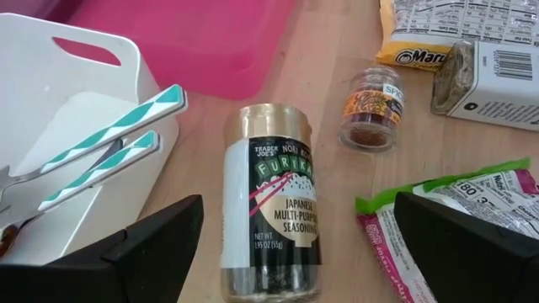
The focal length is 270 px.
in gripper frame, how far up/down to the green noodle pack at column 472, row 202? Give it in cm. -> down 2.6 centimetres
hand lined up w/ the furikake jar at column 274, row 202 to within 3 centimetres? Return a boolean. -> true
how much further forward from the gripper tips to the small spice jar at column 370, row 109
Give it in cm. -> 8.4 centimetres
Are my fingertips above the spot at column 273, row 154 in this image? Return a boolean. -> false
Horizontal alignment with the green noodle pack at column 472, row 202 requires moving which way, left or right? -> right
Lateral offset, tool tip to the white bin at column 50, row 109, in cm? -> left 21.0 centimetres
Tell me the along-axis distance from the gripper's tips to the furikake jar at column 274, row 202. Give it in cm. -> 3.0 centimetres
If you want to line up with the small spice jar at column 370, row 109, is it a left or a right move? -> right
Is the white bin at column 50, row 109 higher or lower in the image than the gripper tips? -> higher
